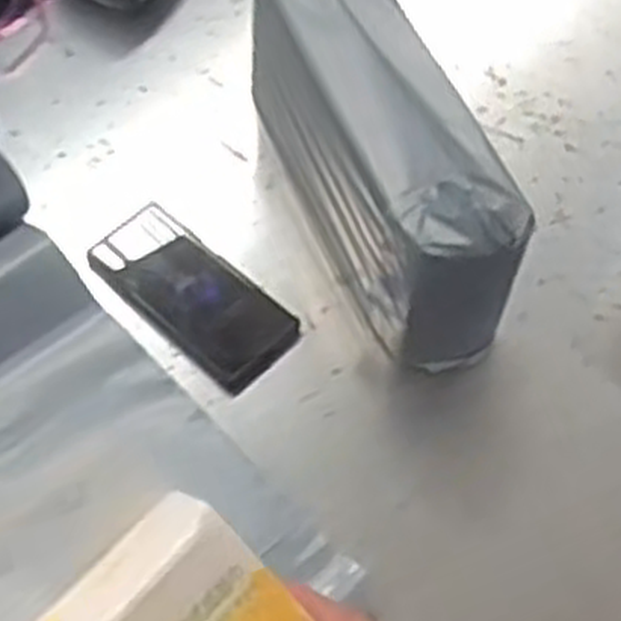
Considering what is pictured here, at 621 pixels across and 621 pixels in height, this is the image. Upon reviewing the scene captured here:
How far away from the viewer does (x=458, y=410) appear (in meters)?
0.760

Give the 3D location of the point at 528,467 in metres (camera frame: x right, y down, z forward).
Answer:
(0.148, 0.108, 0.733)

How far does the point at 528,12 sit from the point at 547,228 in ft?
0.853

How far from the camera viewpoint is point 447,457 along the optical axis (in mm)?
738

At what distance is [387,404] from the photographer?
0.760 m

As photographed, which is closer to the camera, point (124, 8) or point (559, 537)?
point (559, 537)

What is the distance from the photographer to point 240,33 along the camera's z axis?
3.100 feet

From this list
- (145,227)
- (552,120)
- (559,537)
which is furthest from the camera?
(552,120)

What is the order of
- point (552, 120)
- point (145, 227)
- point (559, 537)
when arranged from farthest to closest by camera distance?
1. point (552, 120)
2. point (145, 227)
3. point (559, 537)

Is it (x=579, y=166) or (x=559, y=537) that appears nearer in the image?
(x=559, y=537)

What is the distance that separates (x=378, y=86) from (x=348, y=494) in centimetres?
28.0

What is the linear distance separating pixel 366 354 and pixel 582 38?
382 millimetres

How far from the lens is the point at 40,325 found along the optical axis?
0.747 metres

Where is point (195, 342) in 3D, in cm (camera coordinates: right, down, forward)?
(-8.4, 2.3, 76.8)

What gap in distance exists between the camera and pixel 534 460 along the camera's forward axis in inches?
29.01

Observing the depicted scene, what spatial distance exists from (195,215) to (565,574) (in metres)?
0.392

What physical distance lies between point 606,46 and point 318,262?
0.343 metres

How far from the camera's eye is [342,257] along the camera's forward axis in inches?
31.42

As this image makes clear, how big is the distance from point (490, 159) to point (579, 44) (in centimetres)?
31.6

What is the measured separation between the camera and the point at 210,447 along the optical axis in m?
0.706

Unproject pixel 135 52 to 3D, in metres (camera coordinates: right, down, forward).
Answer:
(-0.158, -0.233, 0.946)

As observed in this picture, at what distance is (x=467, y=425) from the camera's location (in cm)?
75.3

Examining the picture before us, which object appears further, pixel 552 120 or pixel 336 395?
pixel 552 120
